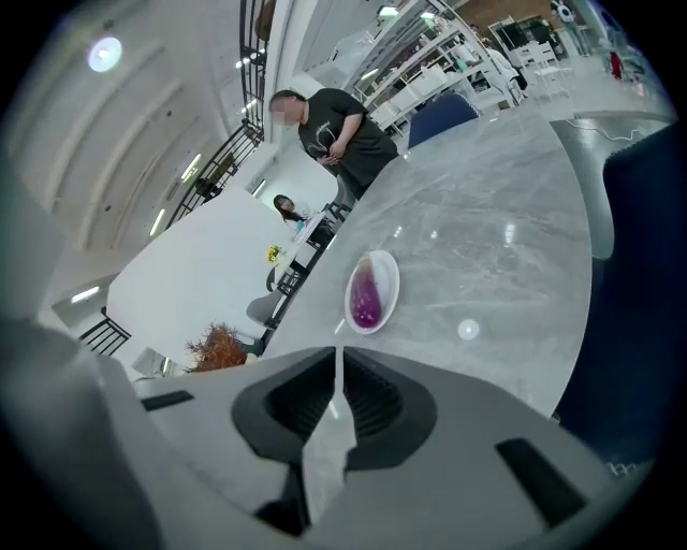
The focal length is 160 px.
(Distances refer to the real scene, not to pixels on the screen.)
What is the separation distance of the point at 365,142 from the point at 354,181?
0.288 metres

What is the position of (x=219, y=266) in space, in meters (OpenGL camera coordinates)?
(-2.184, 0.078, -2.497)

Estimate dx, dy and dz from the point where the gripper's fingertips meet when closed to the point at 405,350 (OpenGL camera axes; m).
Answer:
(0.089, -0.050, -0.085)

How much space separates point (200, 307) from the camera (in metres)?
2.466

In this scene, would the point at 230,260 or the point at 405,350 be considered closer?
the point at 405,350

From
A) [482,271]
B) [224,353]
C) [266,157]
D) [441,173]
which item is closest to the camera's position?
[482,271]

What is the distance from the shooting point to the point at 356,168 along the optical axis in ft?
3.316

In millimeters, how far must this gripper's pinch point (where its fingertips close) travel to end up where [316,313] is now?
350

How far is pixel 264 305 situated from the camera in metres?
1.566

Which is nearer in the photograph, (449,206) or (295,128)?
(449,206)

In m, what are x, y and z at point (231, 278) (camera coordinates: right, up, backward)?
(-2.005, -0.135, -2.611)

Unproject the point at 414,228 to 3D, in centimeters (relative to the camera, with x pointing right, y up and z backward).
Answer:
(14.6, 8.6, -30.3)

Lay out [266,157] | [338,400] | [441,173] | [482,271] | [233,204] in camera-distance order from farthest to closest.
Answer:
[266,157] → [233,204] → [441,173] → [338,400] → [482,271]

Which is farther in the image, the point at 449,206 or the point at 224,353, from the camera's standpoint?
the point at 224,353

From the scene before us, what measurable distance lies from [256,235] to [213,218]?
84.5 centimetres

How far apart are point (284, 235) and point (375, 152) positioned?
230.6 centimetres

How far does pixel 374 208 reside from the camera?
51.6 cm

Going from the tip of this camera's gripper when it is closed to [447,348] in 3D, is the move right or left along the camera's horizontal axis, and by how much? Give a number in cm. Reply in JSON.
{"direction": "right", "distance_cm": 12.4}

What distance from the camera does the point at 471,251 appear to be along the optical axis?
7.23 inches

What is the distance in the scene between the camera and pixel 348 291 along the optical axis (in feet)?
1.211

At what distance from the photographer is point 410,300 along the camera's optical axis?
0.751ft

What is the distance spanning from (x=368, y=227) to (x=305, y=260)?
8.852ft

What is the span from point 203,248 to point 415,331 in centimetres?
335.4

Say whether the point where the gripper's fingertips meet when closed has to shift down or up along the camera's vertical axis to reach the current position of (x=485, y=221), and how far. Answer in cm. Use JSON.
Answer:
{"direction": "up", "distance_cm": 12.4}

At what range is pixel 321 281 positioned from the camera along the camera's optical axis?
0.530 m

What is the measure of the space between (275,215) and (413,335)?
10.076 feet

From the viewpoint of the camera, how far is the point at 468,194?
22.7 cm
